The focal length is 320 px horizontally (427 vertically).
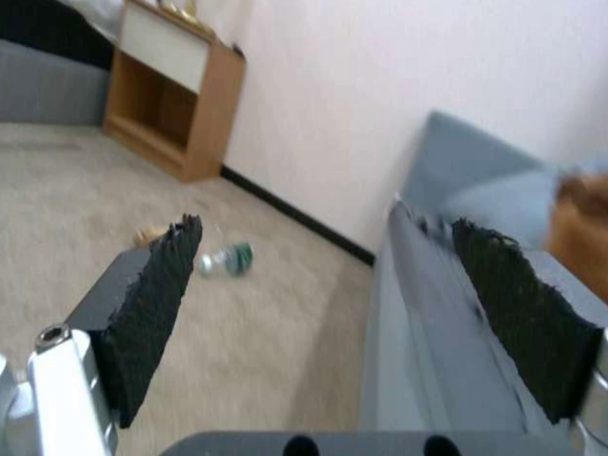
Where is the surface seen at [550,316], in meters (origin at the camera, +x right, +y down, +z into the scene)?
(0.063, 0.017, 0.080)

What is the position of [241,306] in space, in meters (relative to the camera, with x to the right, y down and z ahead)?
(-0.157, 0.147, 0.786)

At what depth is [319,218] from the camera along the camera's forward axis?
1.498 metres

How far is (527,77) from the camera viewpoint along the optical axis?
1.226 m

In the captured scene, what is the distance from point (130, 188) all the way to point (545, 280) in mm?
1148

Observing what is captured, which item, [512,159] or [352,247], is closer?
[512,159]

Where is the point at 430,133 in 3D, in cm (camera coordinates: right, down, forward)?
(49.5, -27.6, 122.2)

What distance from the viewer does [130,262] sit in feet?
0.291

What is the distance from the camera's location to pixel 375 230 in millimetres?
1449

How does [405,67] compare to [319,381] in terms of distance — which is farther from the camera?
[405,67]

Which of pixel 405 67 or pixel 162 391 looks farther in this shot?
pixel 405 67

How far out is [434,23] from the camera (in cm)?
128.4

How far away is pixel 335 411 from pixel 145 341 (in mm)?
625

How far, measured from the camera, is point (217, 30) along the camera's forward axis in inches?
58.95

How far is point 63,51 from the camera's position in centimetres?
115.0

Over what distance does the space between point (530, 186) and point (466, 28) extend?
653 millimetres

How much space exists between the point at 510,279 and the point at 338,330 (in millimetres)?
830

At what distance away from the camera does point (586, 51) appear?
1.171 m

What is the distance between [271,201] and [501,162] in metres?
0.969

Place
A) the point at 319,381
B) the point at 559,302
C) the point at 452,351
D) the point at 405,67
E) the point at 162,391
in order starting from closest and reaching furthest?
the point at 559,302 → the point at 452,351 → the point at 162,391 → the point at 319,381 → the point at 405,67

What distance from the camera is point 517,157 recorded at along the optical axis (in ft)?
3.737

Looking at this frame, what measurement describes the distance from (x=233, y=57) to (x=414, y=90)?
30.61 inches

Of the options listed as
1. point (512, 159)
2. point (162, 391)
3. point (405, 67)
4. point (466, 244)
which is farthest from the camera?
point (405, 67)
